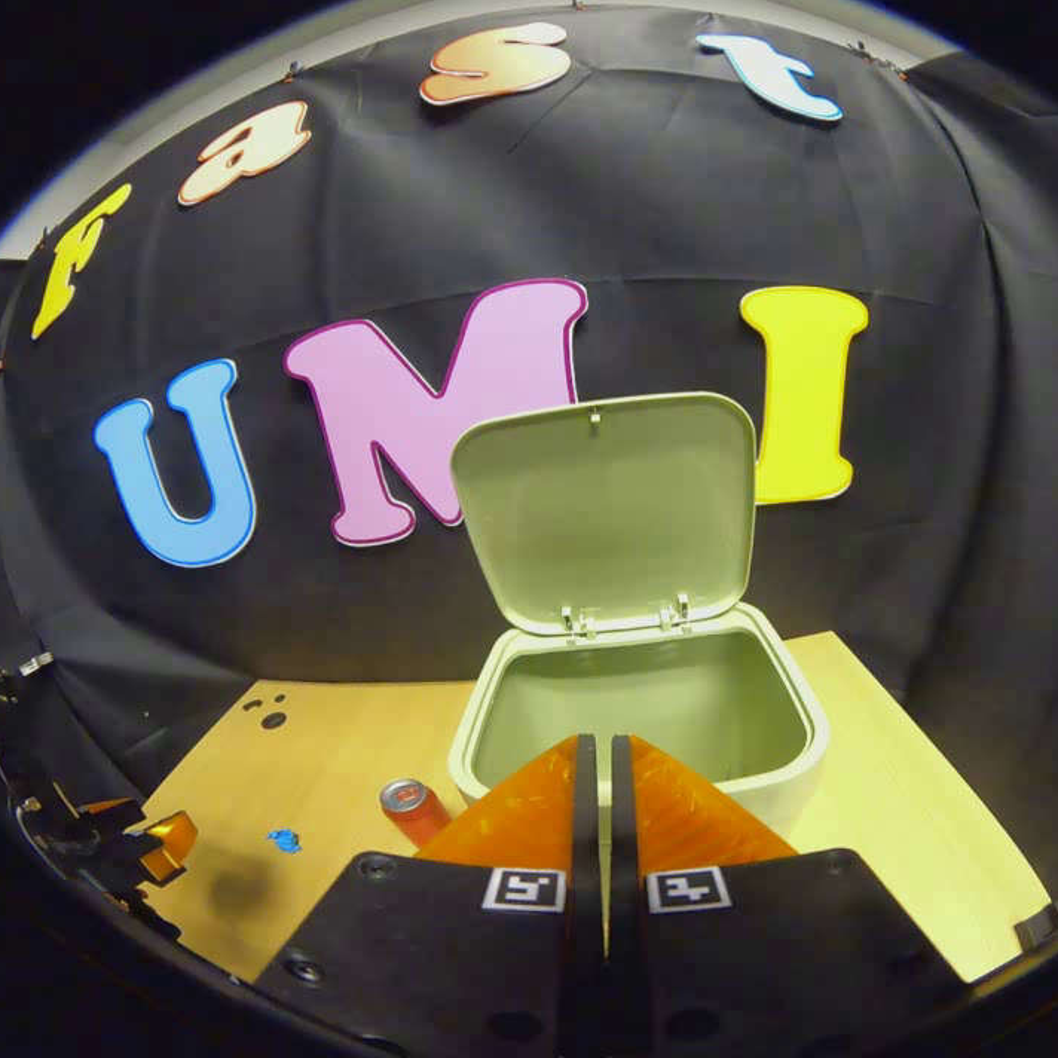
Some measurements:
- Would you mind estimating how wide the lid at [604, 483] is?
- around 20.4 centimeters
- Distance of the red pop can from the lens?
- around 37.1 centimeters
